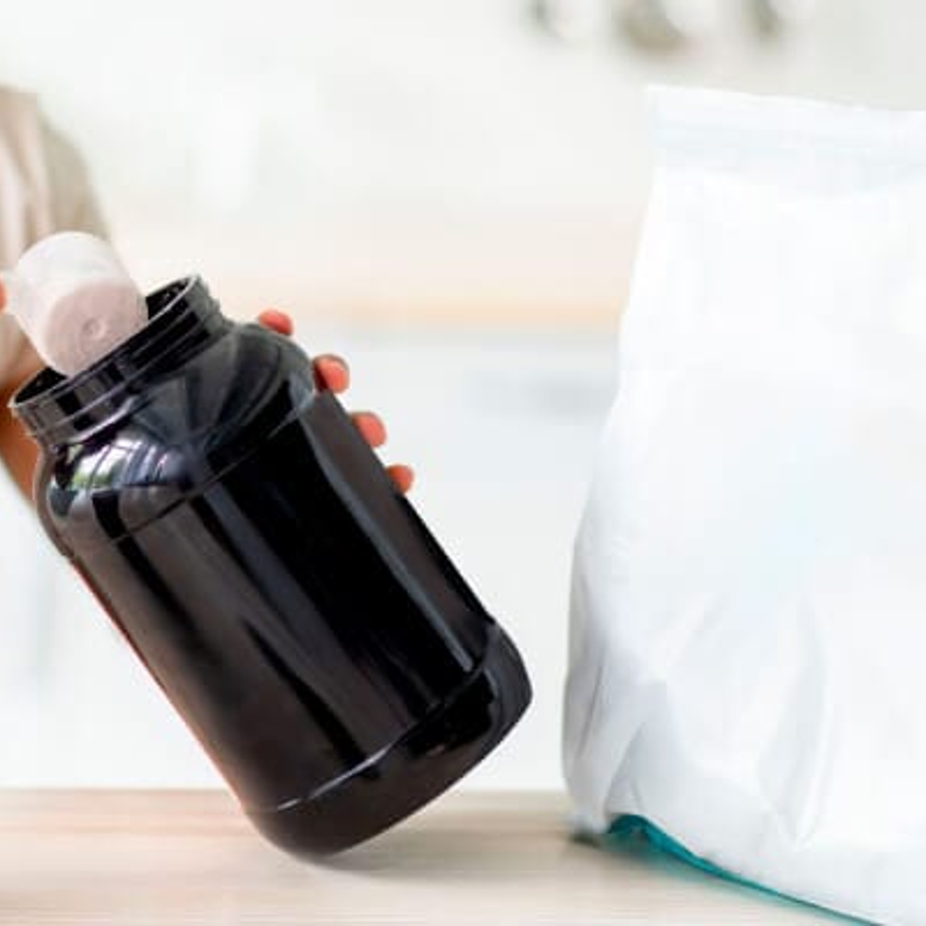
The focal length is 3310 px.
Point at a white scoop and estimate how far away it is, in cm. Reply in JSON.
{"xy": [75, 299], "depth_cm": 136.8}
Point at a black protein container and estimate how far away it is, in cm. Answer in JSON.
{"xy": [272, 575], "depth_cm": 139.9}
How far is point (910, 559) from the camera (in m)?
1.41
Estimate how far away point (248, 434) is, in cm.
139.0
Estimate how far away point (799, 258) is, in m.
1.45
